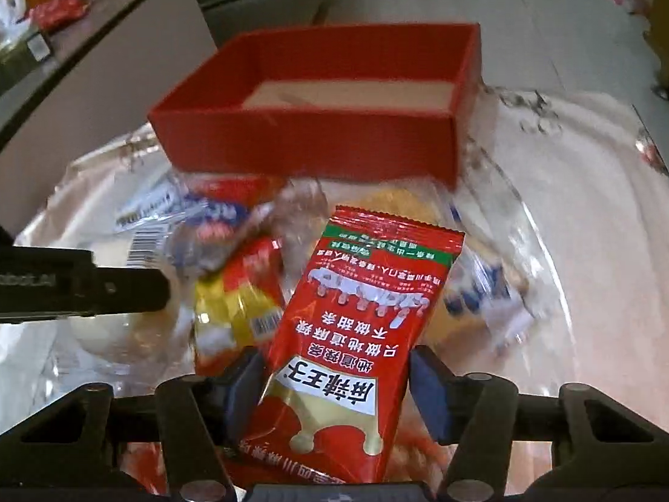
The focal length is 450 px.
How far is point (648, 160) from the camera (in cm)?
31.4
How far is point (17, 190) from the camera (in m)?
0.411
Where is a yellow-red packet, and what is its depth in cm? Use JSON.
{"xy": [238, 310], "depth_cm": 28.6}
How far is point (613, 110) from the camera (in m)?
0.365
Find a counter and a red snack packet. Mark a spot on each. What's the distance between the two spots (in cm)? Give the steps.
Counter: pixel (98, 55), depth ≈ 52.0 cm
Red snack packet: pixel (359, 328), depth ≈ 13.4 cm
Gap in the image plane ≈ 45.1 cm
Depth gap = 52.0 - 13.4 = 38.6 cm
Total distance = sqrt(gap in the image plane^2 + depth gap^2) = sqrt(45.1^2 + 38.6^2) = 59.4 cm
